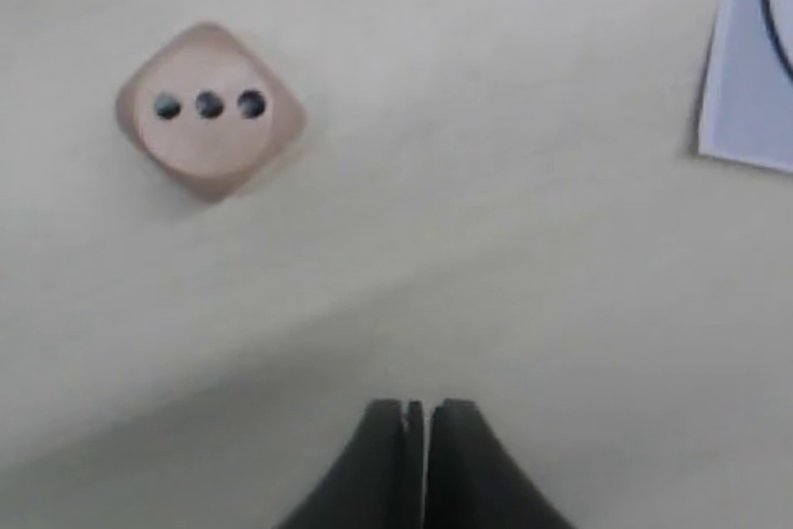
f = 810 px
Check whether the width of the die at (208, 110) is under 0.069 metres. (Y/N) Y
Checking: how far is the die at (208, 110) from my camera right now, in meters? about 0.165 metres
